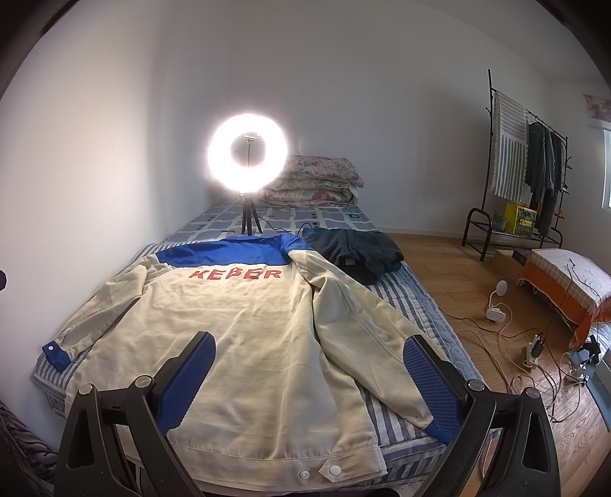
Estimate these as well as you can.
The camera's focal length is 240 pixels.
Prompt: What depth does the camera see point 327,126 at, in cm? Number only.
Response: 164.0

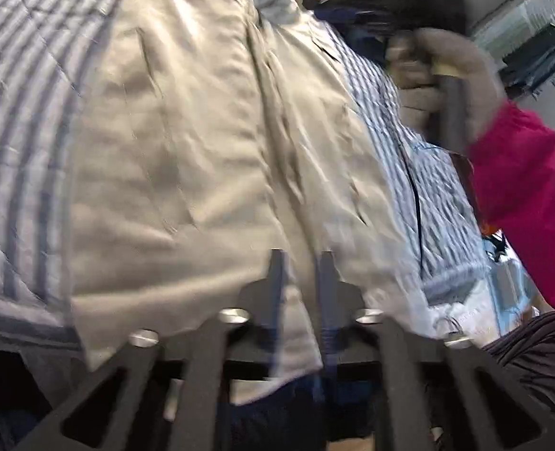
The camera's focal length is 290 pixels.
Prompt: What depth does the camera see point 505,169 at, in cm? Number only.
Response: 19.9

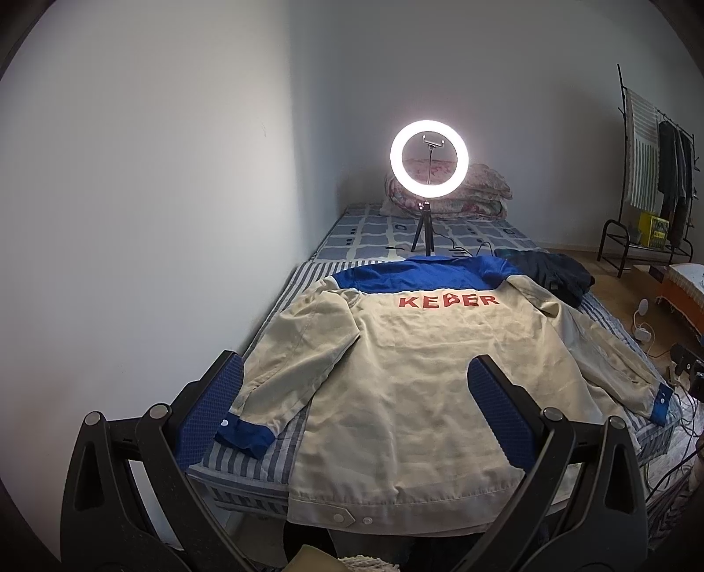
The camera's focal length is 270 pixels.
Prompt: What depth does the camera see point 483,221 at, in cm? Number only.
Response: 145.0

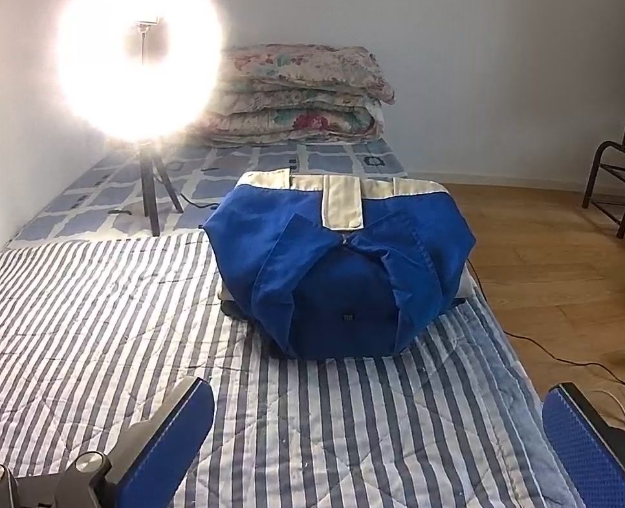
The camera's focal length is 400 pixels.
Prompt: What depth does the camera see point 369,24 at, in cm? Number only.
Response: 147.1

